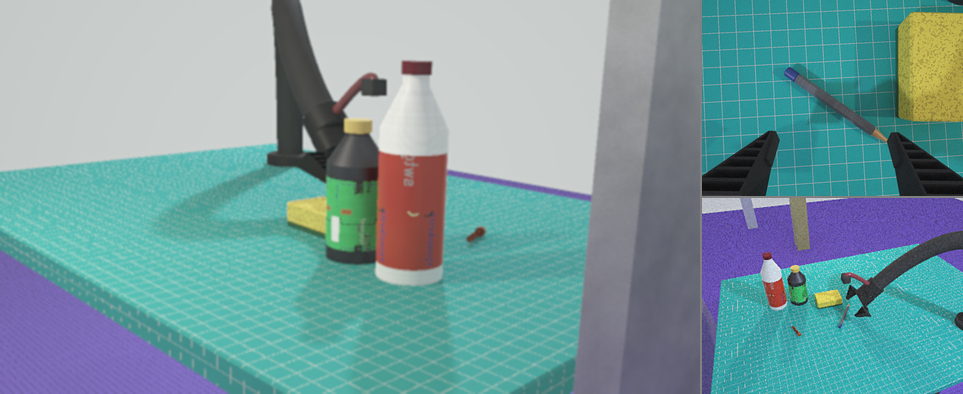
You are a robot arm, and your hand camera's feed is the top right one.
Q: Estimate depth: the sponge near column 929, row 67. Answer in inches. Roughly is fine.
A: 5 in
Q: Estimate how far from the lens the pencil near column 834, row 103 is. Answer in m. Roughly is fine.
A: 0.15 m
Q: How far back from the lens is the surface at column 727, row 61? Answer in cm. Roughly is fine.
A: 16 cm
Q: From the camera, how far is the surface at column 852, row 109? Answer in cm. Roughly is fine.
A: 16 cm
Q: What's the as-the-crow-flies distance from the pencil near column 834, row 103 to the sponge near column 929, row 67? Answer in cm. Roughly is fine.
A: 9 cm
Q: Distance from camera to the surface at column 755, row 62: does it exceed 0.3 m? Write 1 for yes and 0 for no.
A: 0
